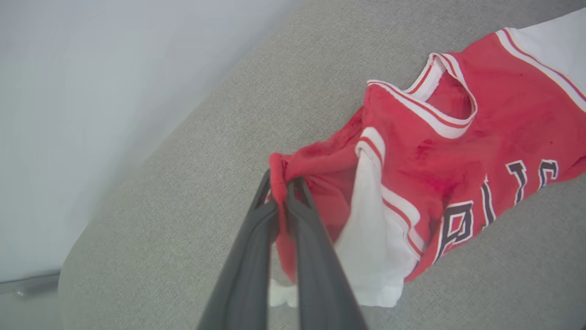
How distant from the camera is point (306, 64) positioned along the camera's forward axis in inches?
13.05

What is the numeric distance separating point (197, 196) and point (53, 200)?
42.8cm

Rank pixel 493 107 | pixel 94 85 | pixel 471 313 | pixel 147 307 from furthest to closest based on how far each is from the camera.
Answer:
1. pixel 94 85
2. pixel 147 307
3. pixel 493 107
4. pixel 471 313

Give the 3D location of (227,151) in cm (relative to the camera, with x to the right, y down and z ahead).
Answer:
(-9.2, -0.9, 32.1)

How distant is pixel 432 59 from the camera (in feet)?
0.894

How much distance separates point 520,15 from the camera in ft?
0.893

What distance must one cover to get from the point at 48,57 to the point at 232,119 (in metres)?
0.301

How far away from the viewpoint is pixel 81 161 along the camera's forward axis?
0.460 m

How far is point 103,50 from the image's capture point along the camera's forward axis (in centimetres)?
36.6

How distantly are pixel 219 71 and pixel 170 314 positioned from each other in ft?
1.616

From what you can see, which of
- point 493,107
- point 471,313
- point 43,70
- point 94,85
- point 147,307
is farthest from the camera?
point 94,85

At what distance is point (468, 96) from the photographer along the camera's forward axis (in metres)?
0.246

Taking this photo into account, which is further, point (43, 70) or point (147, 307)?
point (43, 70)

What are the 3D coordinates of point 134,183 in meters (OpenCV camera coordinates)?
(-0.260, 0.043, 0.365)

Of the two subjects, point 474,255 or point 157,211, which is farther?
point 157,211

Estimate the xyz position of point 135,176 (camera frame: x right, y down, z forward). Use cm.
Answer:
(-26.3, 3.1, 37.2)

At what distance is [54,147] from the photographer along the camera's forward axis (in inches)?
16.00

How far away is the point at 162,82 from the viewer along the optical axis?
469mm

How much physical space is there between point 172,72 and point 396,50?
43.2cm

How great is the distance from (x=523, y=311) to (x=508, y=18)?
0.346 m

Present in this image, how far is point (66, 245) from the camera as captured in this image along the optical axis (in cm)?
56.7

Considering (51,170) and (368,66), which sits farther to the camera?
(51,170)

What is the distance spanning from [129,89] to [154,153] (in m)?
0.167
